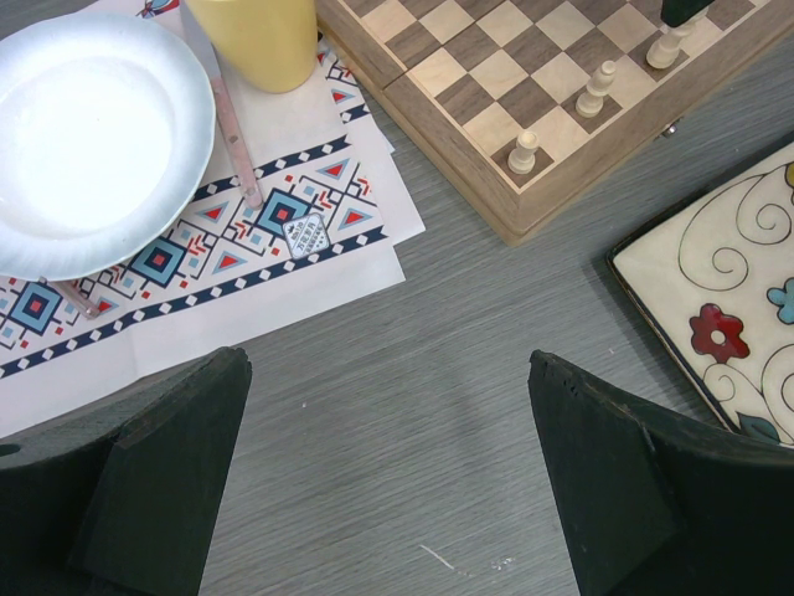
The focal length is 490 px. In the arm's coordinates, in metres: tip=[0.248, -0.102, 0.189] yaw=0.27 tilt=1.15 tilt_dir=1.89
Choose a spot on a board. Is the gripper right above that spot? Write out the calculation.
Board: at (467, 73)
Spot straight below the gripper: (414, 399)
Offset right in the picture ≈ 0.040 m
Offset up in the picture ≈ 0.221 m
Picture right, in the arm's axes = (cos(yaw), sin(yaw)) = (cos(0.27), sin(0.27)) = (0.964, 0.267)
Picture up, in the arm's axes = (-sin(yaw), cos(yaw)) = (-0.267, 0.964)
Move = offset right × picture right + offset up × picture up = 0.040 × (0.964, 0.267) + 0.221 × (-0.267, 0.964) = (-0.020, 0.224) m
Target = tip + move = (0.248, -0.102) + (-0.020, 0.224) = (0.228, 0.122) m
Length of the move = √((-0.020)² + 0.224²) = 0.225 m
Lined up (within 0.02 m)? 0.225 ≥ 0.02, so no
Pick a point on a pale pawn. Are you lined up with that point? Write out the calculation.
Pale pawn: at (591, 99)
Spot straight below the gripper: (414, 399)
Offset right in the picture ≈ 0.119 m
Offset up in the picture ≈ 0.188 m
Picture right, in the arm's axes = (cos(yaw), sin(yaw)) = (cos(0.27), sin(0.27)) = (0.964, 0.267)
Picture up, in the arm's axes = (-sin(yaw), cos(yaw)) = (-0.267, 0.964)
Move = offset right × picture right + offset up × picture up = 0.119 × (0.964, 0.267) + 0.188 × (-0.267, 0.964) = (0.065, 0.213) m
Target = tip + move = (0.248, -0.102) + (0.065, 0.213) = (0.313, 0.111) m
Length of the move = √(0.065² + 0.213²) = 0.223 m
Lined up (within 0.02 m)? 0.223 ≥ 0.02, so no
